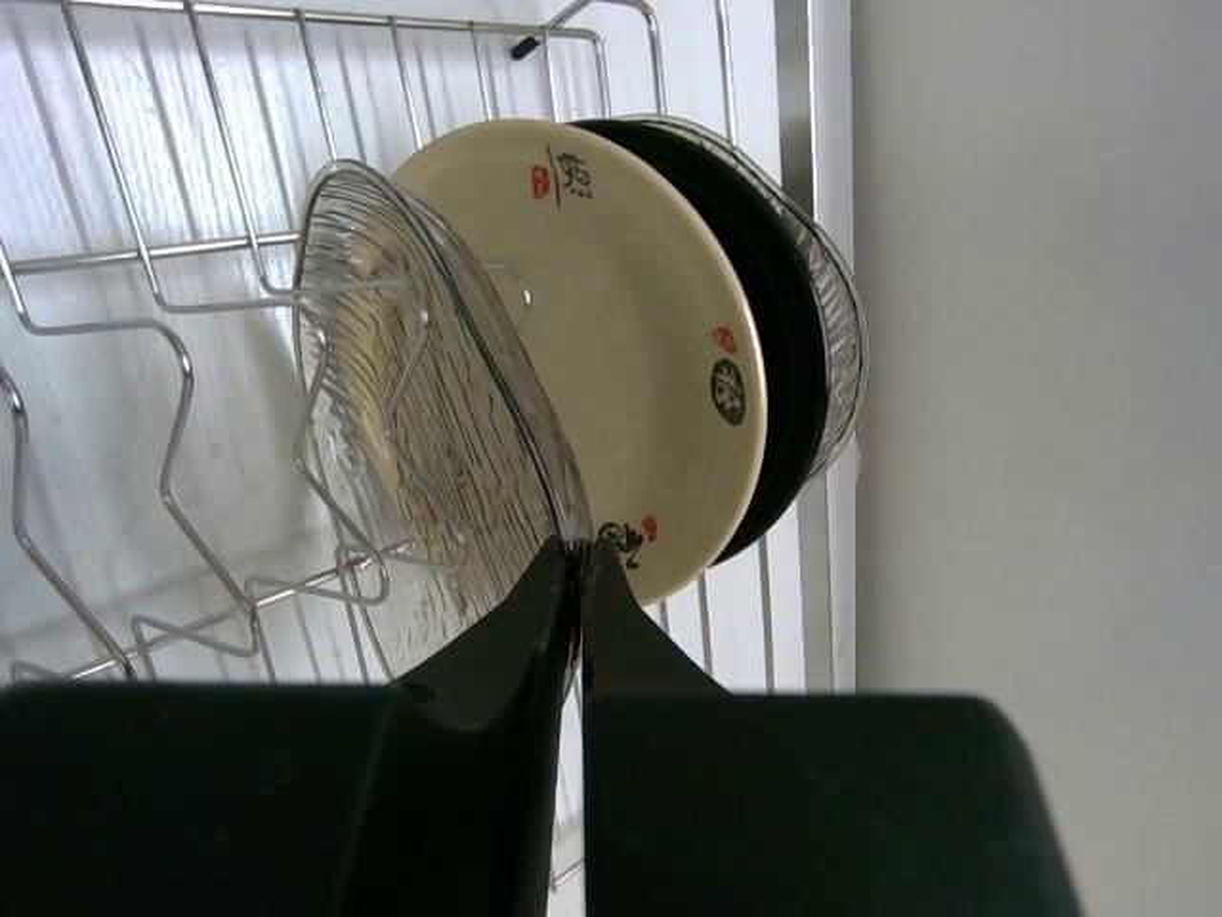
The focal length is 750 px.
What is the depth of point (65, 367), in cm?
21.4
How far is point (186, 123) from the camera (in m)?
0.226
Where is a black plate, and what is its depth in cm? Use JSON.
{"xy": [757, 243], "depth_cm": 20.4}
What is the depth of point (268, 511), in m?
0.259
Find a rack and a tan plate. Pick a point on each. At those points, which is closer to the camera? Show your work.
Rack: pixel (180, 549), depth ≈ 24.3 cm
Tan plate: pixel (638, 333), depth ≈ 20.8 cm
Compare the depths: 20.8 < 24.3
Closer: tan plate
